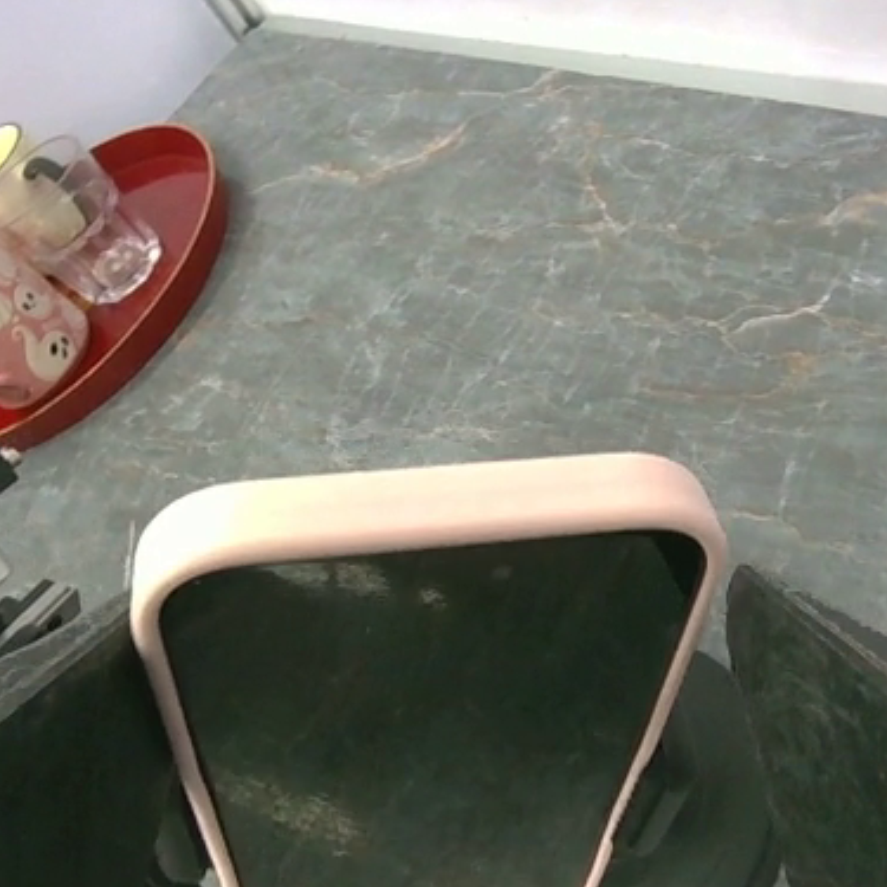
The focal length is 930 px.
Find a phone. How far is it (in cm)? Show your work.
Pixel: (431, 722)
Endpoints: (171, 738), (675, 696)
Size in pixels = sqrt((675 - 171)**2 + (738 - 696)**2) = 506 px
Actual size ~ 7.5 cm
Distance from the camera = focal length * actual size / size in pixels = 930 * 7.5 / 506 = 13.8 cm
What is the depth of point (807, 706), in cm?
11.6
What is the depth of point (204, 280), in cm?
61.3
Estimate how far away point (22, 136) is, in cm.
67.1
